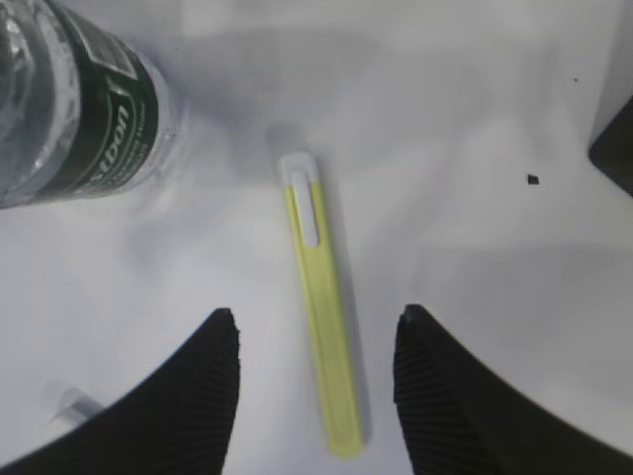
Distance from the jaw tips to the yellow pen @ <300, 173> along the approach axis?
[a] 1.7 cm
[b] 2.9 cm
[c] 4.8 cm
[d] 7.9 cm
[d] 7.9 cm
